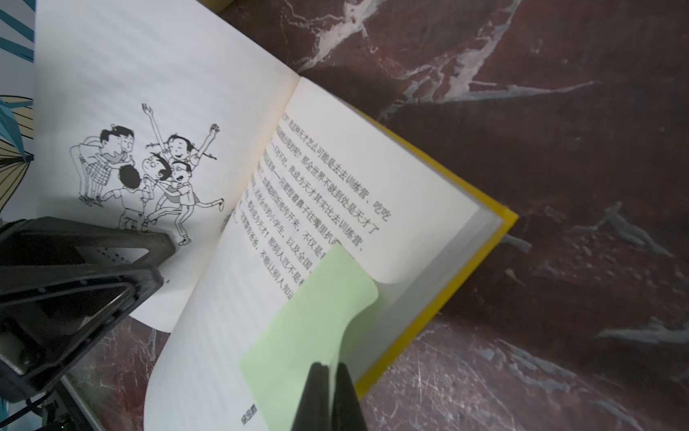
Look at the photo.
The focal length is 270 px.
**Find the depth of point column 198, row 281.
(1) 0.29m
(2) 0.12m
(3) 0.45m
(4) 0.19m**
4

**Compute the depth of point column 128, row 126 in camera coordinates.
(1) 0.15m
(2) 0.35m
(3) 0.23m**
1

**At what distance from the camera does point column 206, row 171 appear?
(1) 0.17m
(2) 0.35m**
1

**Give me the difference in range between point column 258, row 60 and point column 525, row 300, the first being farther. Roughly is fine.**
0.02m

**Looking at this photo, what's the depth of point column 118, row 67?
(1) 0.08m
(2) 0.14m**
2

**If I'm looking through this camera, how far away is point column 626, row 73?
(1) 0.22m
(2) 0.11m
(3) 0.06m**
2

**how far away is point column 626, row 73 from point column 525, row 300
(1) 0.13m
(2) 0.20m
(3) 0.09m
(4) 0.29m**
3

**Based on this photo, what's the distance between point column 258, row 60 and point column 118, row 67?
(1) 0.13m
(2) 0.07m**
2

